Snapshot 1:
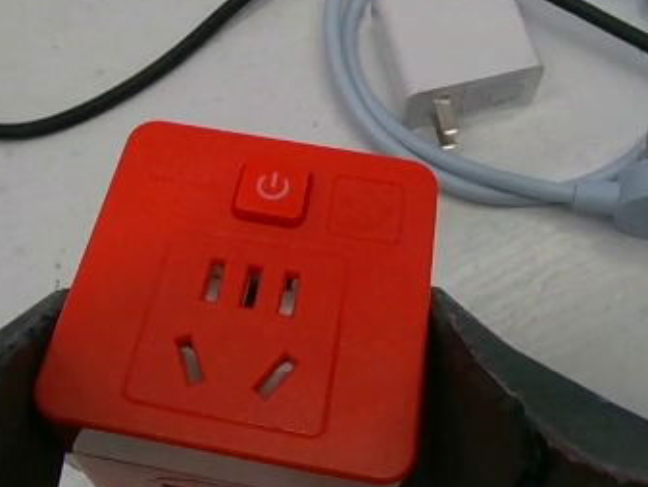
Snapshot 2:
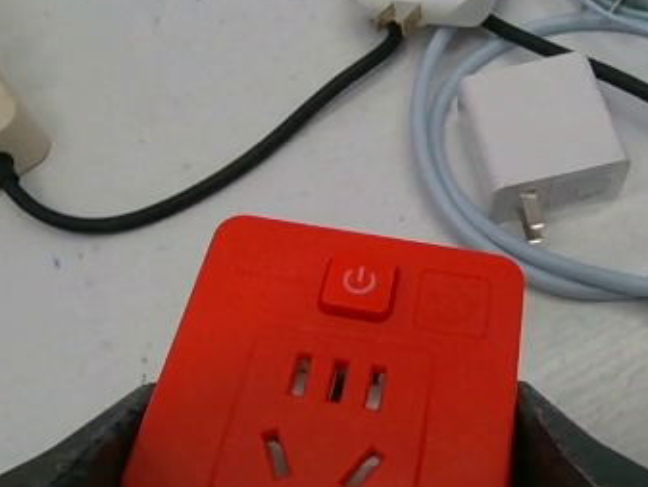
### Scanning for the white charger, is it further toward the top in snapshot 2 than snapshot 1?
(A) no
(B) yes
(A)

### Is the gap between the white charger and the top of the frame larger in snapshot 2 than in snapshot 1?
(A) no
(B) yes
(B)

